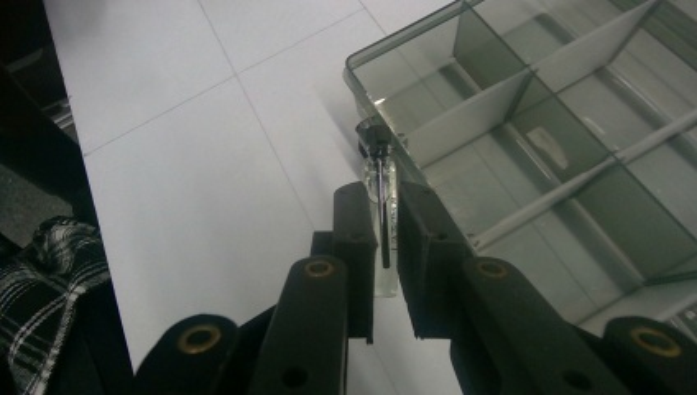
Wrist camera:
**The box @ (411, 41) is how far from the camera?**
16.8 cm

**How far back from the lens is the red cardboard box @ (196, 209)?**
not found

